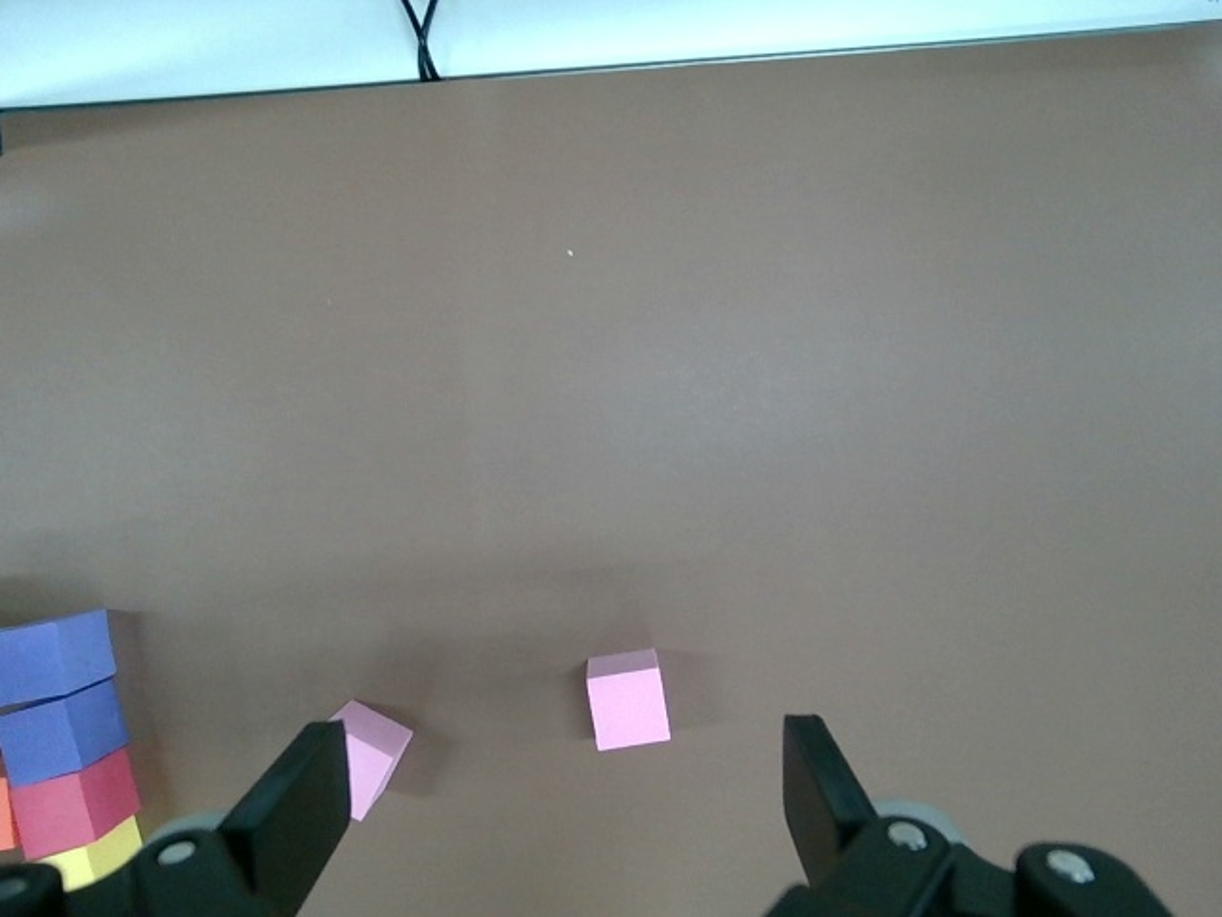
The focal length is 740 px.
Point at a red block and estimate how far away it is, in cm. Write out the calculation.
Location: (69, 810)
Endpoints: (66, 777), (90, 843)
Size in the image = sqrt((90 - 66)**2 + (843 - 777)**2) = 70 px
True size ~ 5.9 cm
Depth = focal length * true size / size in the image = 740 * 5.9 / 70 = 62.4 cm
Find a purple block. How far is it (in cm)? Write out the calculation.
Location: (621, 682)
Endpoints: (620, 653), (634, 744)
Size in the image = sqrt((634 - 620)**2 + (744 - 653)**2) = 92 px
True size ~ 7.4 cm
Depth = focal length * true size / size in the image = 740 * 7.4 / 92 = 59.5 cm
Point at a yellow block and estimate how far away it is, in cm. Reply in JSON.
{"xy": [86, 864], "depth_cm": 60.5}
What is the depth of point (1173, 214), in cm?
65.2
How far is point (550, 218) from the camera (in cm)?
65.9
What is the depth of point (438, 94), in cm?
66.2
